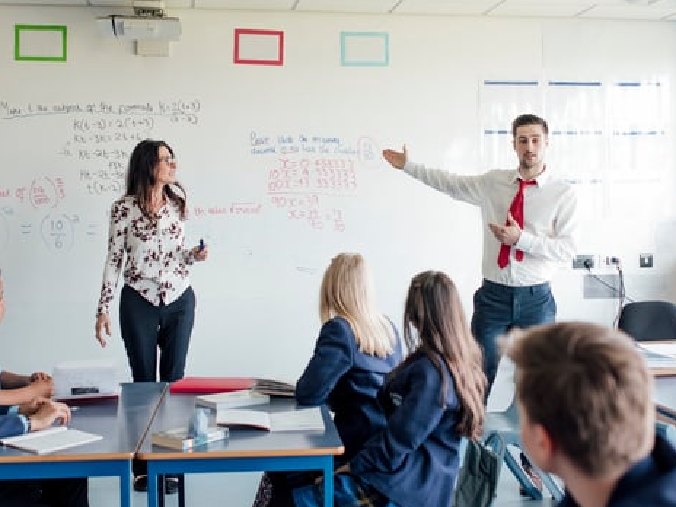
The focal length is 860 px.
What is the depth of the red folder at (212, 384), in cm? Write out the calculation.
Endpoints: (170, 385), (254, 385)
Real span ≈ 31.1 cm
Apparent span = 254 - 170 = 84 px
Distance from the camera = focal length × real span / apparent span = 860 × 31.1 / 84 = 318.4 cm
